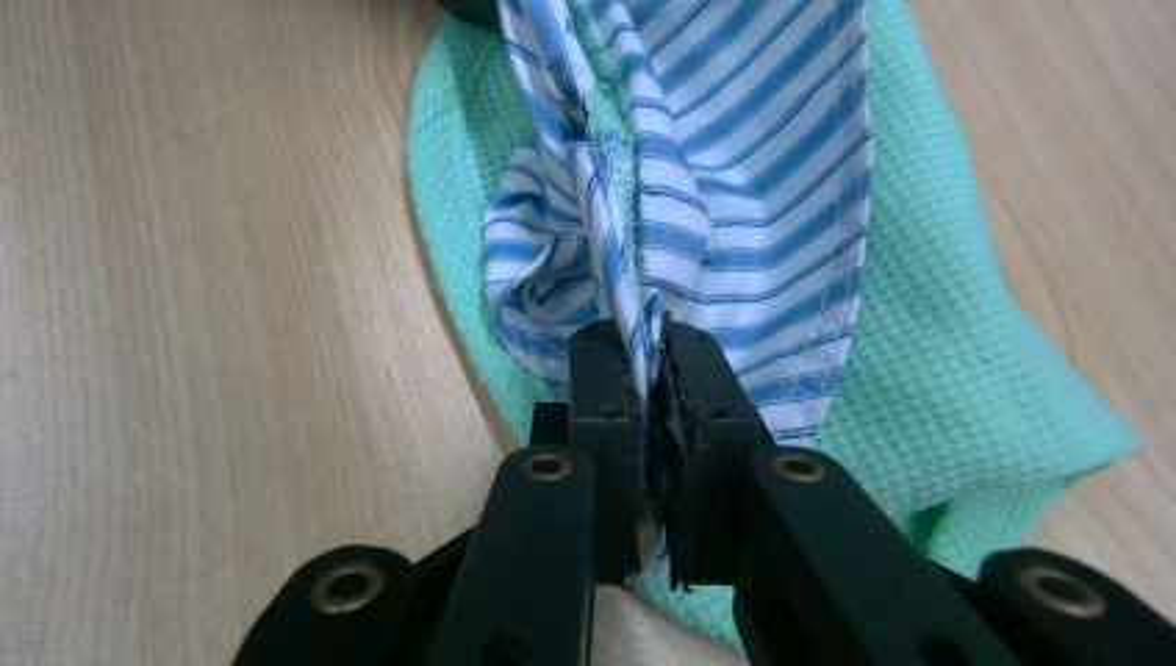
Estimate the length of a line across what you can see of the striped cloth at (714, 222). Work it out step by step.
True size ≈ 6.7 cm
Endpoints: (483, 222), (863, 222)
Apparent size = 863 − 483 = 380 px
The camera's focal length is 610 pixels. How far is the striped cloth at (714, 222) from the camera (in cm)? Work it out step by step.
Distance = focal length × true size / apparent size = 610 × 6.7 / 380 = 10.8 cm
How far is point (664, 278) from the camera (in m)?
0.097
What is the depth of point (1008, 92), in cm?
18.7
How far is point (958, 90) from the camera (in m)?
0.181
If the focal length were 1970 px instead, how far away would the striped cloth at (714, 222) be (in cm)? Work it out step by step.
Distance = focal length × true size / apparent size = 1970 × 6.7 / 380 = 34.7 cm
